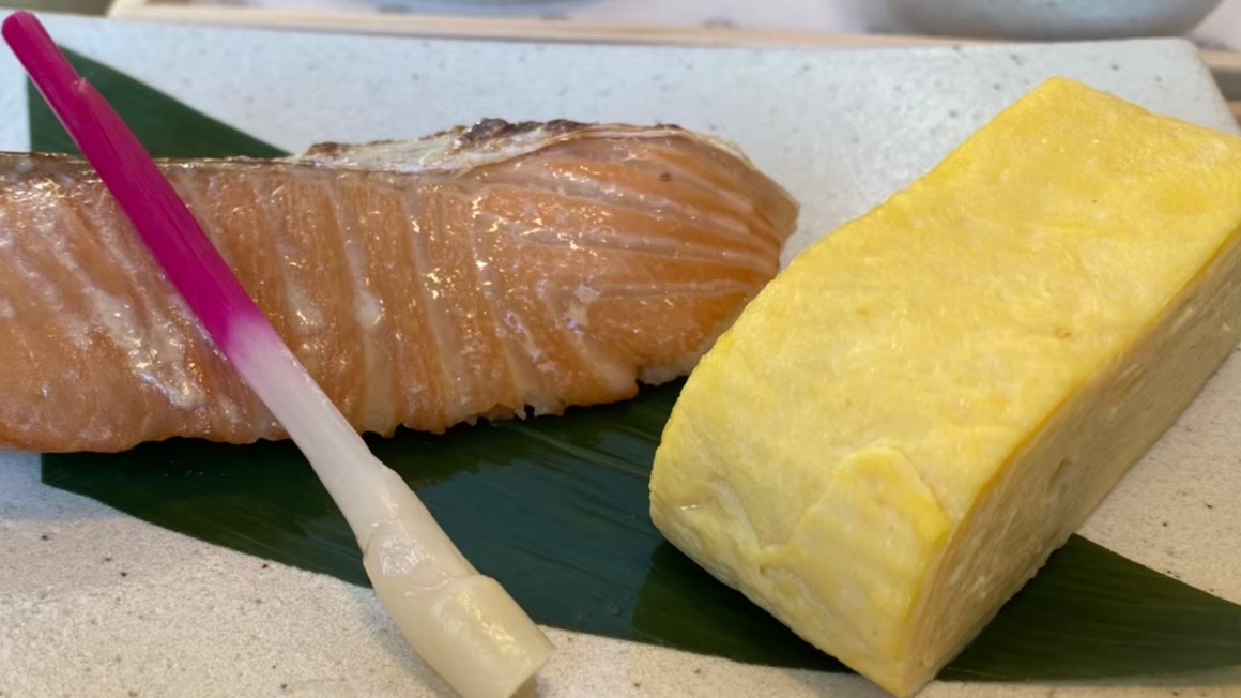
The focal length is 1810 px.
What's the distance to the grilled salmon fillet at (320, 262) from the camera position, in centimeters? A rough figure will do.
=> About 22 cm from the camera.
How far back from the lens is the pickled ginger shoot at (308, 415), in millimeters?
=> It's roughly 203 mm from the lens.
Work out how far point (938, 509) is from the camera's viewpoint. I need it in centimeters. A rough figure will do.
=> It's 17 cm away.
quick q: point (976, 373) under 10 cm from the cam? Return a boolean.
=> false
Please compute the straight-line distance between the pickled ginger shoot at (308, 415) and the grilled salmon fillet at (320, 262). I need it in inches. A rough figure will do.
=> Somewhere around 1 in.
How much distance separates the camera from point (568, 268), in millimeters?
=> I'd estimate 219 mm.
